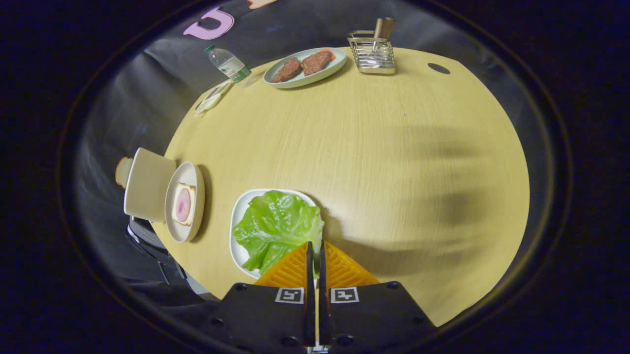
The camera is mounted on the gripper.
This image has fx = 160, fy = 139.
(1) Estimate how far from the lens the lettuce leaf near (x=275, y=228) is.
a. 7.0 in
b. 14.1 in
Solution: a
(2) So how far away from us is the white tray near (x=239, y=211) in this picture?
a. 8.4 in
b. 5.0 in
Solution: a
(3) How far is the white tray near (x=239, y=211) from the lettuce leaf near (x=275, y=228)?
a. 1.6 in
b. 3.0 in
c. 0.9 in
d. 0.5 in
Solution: b
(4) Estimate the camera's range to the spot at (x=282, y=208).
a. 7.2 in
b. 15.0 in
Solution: a
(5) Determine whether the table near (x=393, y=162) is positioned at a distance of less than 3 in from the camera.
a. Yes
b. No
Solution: b
